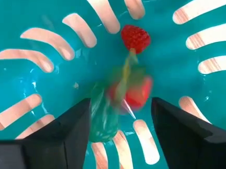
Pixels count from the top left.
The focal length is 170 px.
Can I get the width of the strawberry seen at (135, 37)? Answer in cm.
2.8

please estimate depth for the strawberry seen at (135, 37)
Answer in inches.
6.0

